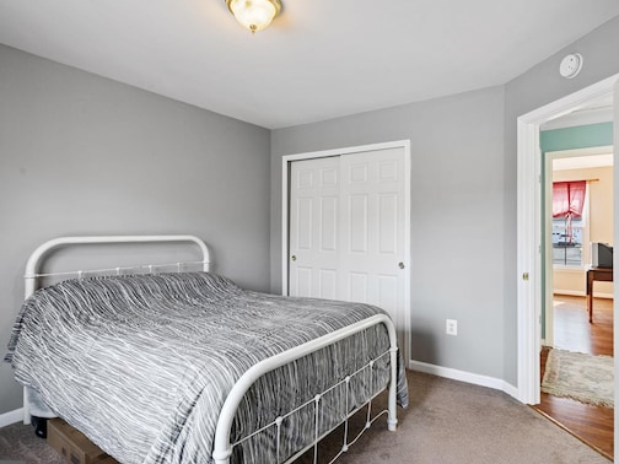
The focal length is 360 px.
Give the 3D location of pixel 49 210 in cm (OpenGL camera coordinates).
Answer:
(-176, 15, -261)

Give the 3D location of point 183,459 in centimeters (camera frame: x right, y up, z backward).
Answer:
(-42, -76, -127)

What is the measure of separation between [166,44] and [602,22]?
256cm

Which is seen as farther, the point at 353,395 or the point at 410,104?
the point at 410,104

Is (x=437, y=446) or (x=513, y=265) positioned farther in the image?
(x=513, y=265)

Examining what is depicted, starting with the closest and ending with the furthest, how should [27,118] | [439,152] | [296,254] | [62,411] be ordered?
[62,411], [27,118], [439,152], [296,254]

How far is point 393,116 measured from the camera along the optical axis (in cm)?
341

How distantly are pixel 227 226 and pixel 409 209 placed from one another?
1.84 metres

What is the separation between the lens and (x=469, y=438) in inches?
86.1

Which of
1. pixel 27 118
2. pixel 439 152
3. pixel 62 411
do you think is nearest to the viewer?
pixel 62 411

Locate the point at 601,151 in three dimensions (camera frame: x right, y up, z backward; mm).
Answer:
(3069, 846, -3608)

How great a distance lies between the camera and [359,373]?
80.4 inches

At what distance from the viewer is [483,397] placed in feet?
8.95

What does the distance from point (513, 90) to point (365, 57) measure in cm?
122

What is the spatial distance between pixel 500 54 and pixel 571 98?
21.2 inches

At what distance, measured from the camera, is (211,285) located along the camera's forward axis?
9.79 feet

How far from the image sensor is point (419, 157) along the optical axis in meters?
3.25

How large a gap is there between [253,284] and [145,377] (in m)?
2.57

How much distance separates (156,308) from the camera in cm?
251

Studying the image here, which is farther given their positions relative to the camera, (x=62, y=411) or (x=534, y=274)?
(x=534, y=274)

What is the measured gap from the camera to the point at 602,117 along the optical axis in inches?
136

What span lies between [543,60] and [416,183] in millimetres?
1305

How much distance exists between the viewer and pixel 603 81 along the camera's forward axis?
74.3 inches
